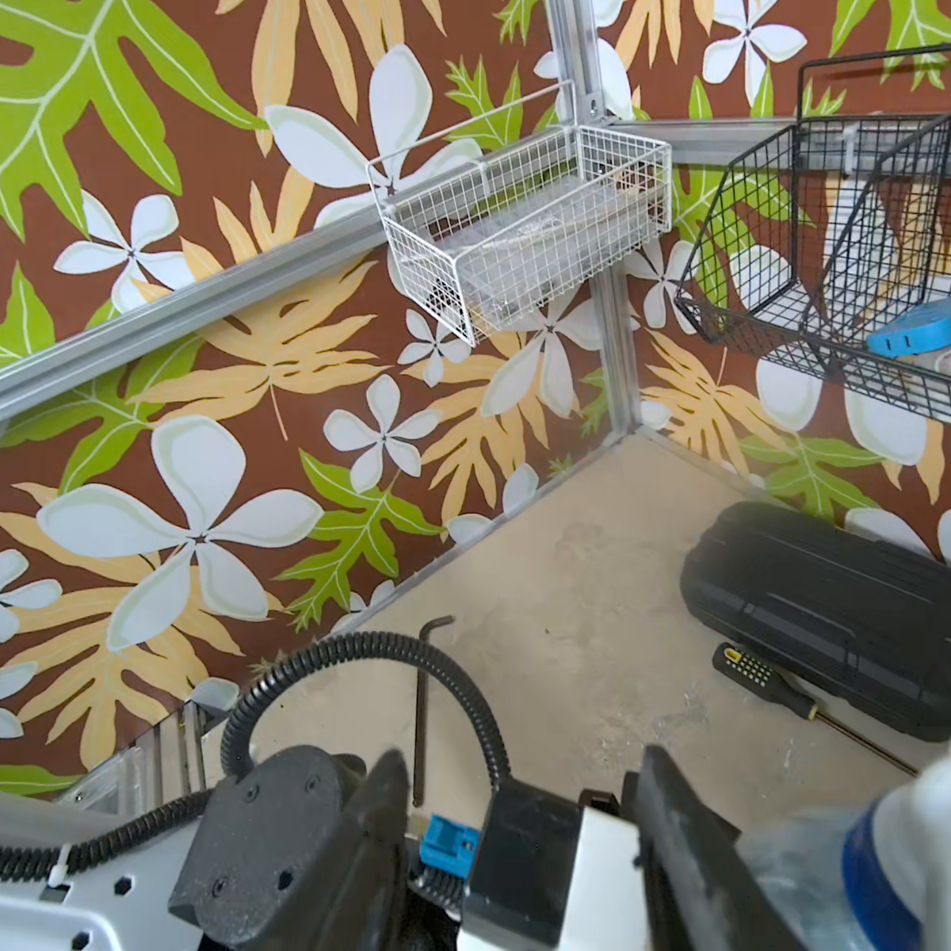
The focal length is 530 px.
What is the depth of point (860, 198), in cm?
41.9
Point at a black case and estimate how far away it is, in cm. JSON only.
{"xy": [856, 612], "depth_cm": 47.3}
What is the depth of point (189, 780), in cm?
60.4
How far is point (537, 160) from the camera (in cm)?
61.8
